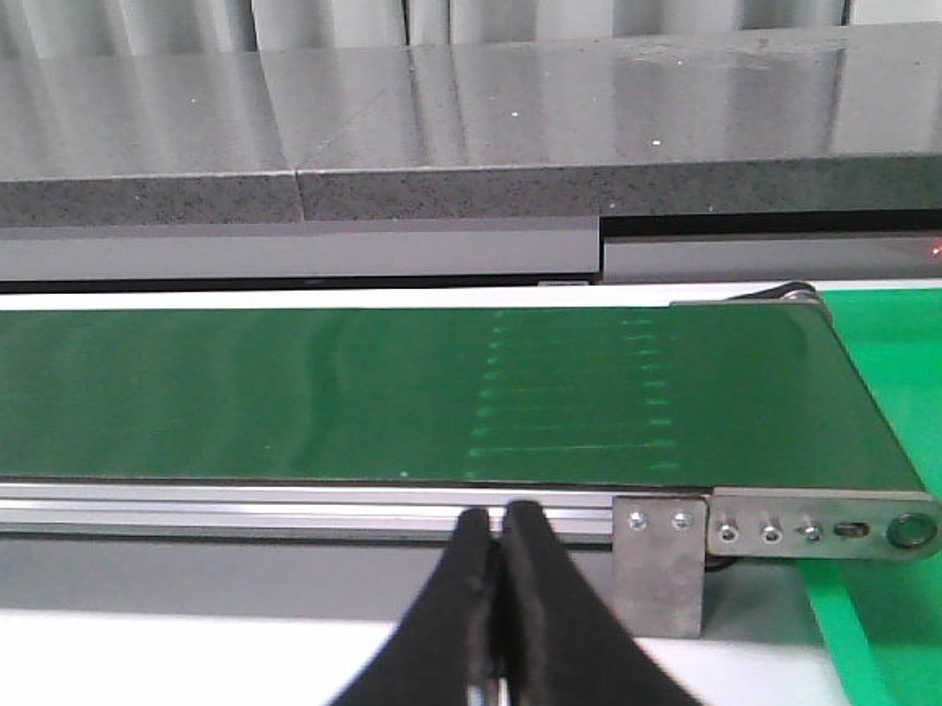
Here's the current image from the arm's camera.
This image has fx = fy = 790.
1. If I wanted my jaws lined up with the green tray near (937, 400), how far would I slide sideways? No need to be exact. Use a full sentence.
To line the gripper up with the green tray near (937, 400), it needs to move 24 centimetres right.
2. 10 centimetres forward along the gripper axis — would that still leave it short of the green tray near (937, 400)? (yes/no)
Yes
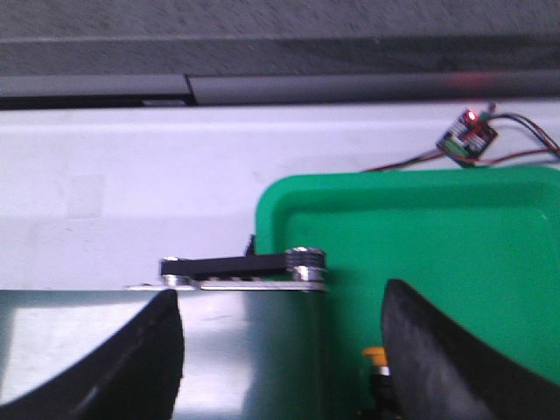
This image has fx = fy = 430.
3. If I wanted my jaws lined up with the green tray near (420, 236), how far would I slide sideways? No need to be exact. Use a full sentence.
To line the gripper up with the green tray near (420, 236), it needs to move 12 centimetres right.
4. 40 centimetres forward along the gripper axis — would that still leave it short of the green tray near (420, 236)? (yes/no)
No
